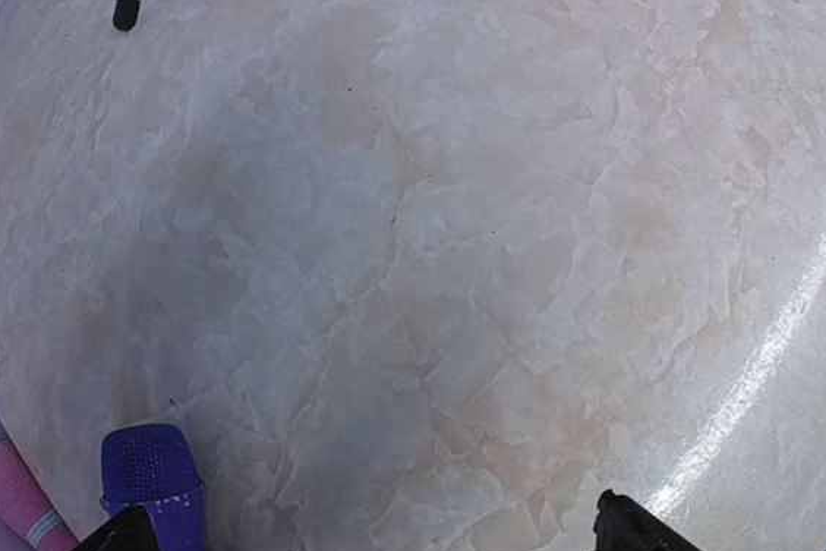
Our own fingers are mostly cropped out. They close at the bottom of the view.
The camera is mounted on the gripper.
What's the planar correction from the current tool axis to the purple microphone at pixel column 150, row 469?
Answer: left: 95 mm; down: 72 mm
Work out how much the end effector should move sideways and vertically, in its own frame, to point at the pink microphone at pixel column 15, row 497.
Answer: left: 224 mm; down: 147 mm
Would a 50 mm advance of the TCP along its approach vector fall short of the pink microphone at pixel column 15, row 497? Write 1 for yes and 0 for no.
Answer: 1
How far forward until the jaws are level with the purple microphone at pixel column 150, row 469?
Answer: 79 mm
